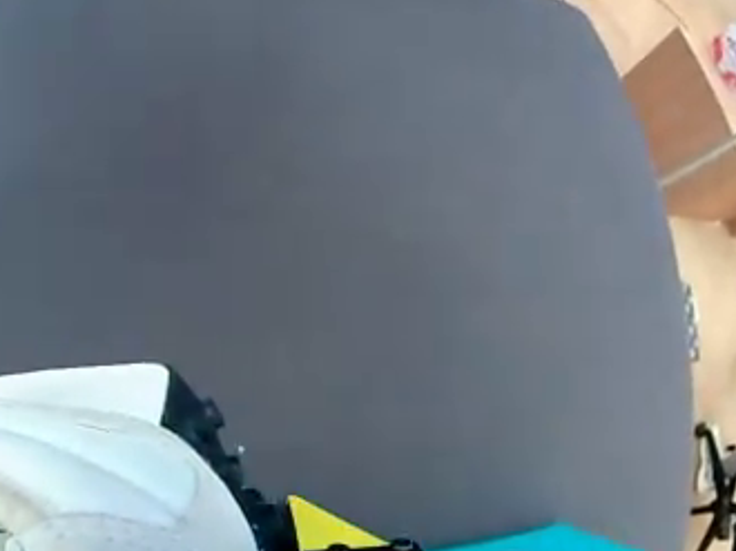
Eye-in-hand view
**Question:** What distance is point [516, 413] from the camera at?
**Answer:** Around 15.4 inches.

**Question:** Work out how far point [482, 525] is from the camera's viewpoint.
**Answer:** Around 14.1 inches.

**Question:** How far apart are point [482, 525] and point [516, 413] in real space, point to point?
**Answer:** Around 3.9 inches.

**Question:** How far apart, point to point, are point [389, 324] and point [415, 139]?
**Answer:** Around 7.0 inches.

